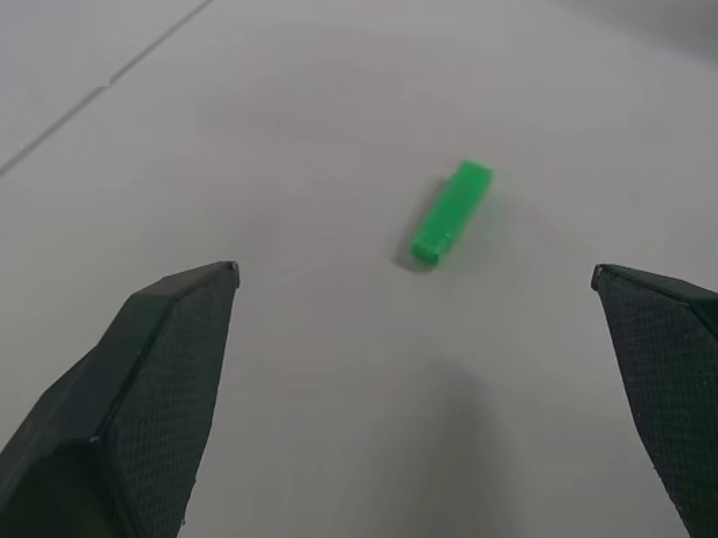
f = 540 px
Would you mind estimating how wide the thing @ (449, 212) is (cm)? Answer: 1.2
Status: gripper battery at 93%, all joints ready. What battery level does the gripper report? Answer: 93%
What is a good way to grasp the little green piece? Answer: Gently, across its long sides
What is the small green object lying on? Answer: A smooth, pale surface
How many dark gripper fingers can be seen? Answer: Two dark gripper fingers can be seen.
